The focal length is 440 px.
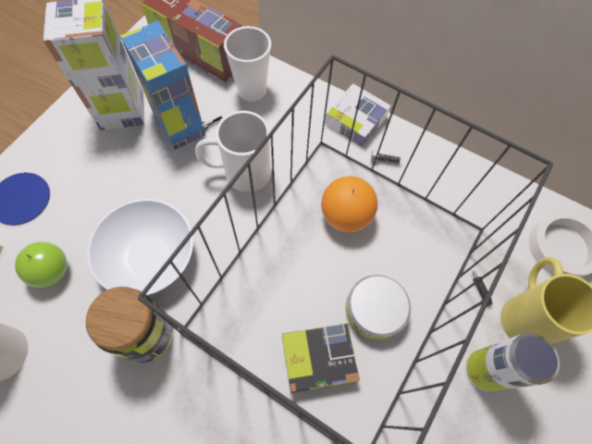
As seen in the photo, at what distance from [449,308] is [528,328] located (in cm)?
10.2

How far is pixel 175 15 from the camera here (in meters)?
0.732

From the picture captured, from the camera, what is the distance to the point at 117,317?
0.501 metres

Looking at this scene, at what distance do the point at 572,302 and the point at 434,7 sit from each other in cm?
68.2

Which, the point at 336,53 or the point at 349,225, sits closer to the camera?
the point at 349,225

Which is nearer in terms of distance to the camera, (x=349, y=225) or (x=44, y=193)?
(x=349, y=225)

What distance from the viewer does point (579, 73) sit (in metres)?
0.905

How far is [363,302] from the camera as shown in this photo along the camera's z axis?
0.596m

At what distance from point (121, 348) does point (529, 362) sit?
0.441 m

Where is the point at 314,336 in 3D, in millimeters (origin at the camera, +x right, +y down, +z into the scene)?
(25, 150, 584)

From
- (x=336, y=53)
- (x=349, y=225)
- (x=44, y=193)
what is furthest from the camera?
(x=336, y=53)

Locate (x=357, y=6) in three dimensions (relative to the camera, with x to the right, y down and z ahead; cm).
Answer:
(14.6, -51.0, 105.9)

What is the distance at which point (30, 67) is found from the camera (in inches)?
70.98

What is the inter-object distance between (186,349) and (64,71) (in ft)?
1.369

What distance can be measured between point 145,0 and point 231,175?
1.152ft

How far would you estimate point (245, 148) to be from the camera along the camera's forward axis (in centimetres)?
71.0

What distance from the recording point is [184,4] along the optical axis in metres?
0.743

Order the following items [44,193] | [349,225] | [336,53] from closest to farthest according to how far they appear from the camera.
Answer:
[349,225] → [44,193] → [336,53]

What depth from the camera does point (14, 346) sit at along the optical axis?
0.563 m

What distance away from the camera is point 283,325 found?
616mm

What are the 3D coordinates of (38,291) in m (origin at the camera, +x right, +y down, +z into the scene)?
(-0.365, 0.099, 0.625)

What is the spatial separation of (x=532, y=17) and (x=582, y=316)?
60.6 centimetres
